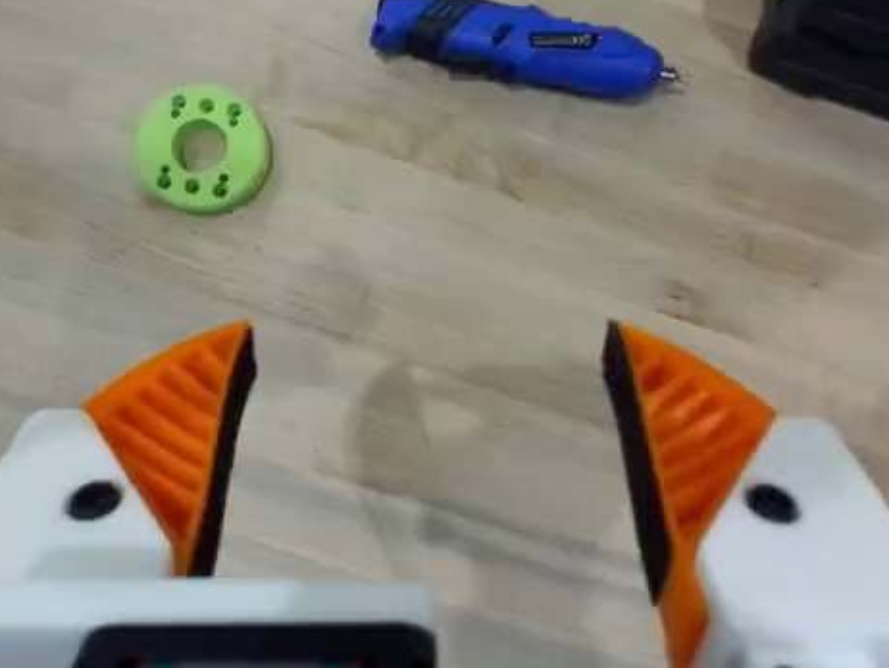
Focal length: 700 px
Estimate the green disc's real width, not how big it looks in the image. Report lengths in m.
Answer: around 0.091 meters
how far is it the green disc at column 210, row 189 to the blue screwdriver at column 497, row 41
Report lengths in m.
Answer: around 0.221 meters
